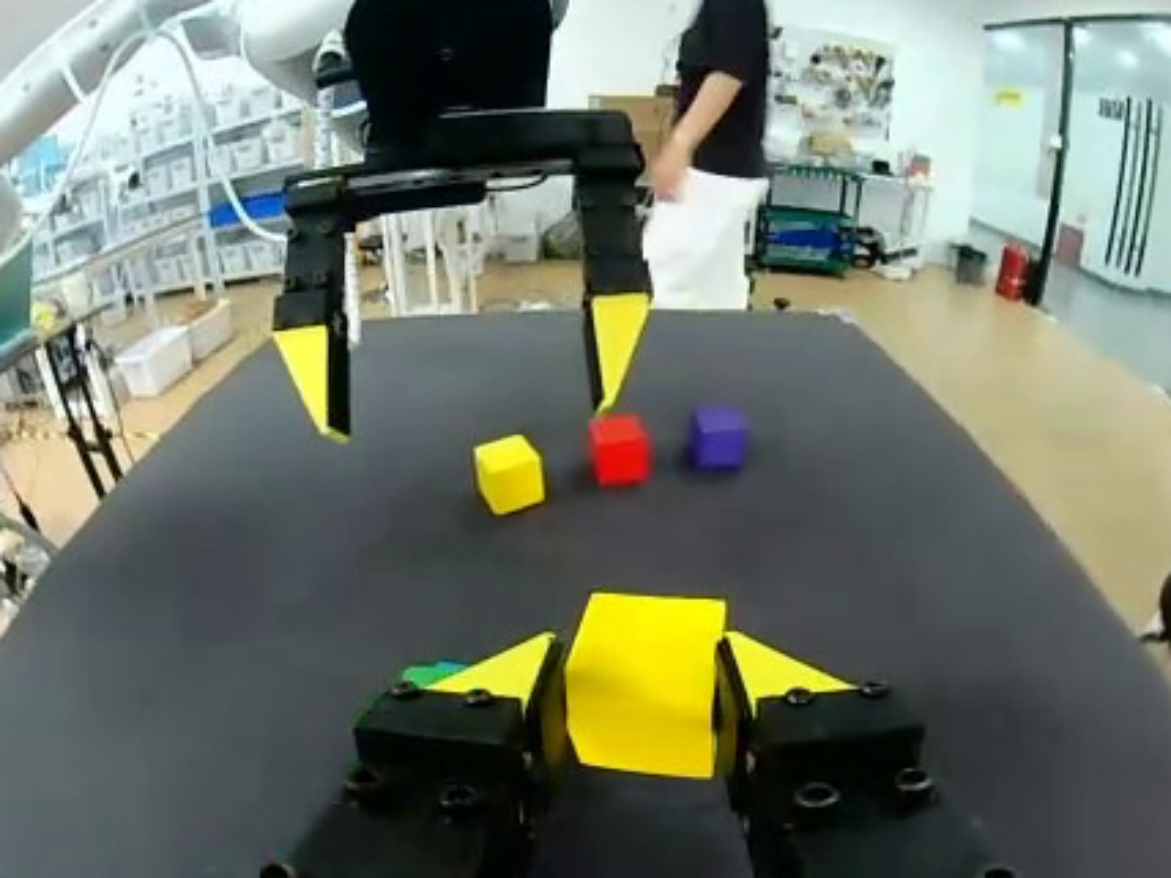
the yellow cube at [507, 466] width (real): 38 millimeters.
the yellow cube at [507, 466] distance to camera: 313 millimeters.
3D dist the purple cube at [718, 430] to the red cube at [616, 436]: 63 millimeters.
